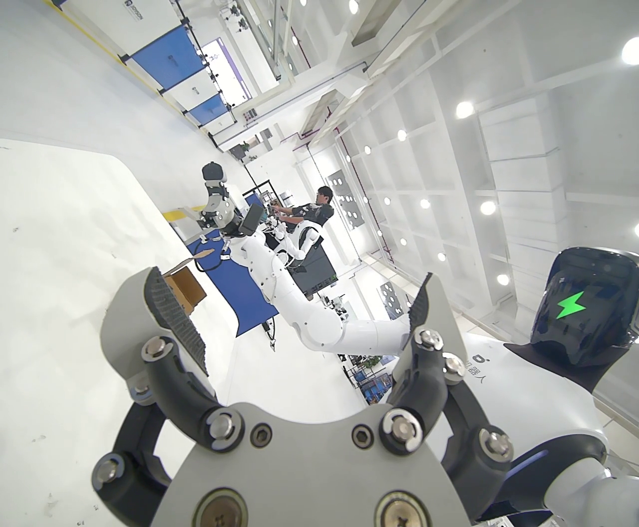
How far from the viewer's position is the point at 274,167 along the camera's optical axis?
19.794 ft

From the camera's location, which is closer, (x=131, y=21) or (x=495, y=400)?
(x=495, y=400)

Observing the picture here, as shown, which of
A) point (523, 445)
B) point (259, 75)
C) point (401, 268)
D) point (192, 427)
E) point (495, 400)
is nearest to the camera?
point (192, 427)

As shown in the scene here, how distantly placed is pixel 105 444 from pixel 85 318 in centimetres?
16.9

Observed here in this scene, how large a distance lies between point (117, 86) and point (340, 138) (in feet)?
16.18

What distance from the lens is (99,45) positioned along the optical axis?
2597 mm

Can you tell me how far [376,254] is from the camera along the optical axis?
21.865ft

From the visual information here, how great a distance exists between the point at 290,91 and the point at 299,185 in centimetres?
203.6

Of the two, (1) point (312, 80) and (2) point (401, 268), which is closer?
(1) point (312, 80)

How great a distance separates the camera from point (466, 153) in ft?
12.01

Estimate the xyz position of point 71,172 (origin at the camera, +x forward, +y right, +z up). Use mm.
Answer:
(425, -459, 186)

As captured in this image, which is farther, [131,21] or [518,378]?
[131,21]

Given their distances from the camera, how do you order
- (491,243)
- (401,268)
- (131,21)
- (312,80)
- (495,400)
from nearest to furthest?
(495,400) < (131,21) < (491,243) < (312,80) < (401,268)

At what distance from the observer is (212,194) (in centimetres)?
54.3

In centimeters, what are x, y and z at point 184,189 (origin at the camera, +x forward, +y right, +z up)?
(306.4, -164.8, 104.5)

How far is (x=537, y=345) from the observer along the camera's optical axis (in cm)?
42.3

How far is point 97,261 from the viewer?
39.3 cm

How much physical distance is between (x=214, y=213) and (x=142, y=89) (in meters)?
4.50

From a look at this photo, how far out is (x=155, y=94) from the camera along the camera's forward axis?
12.567 ft

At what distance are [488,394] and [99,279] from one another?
63.7 cm

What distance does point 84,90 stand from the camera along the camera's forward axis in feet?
6.31

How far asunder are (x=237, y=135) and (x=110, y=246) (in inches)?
232.98

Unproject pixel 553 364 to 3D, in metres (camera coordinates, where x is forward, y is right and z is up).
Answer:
(0.375, 0.412, -0.160)
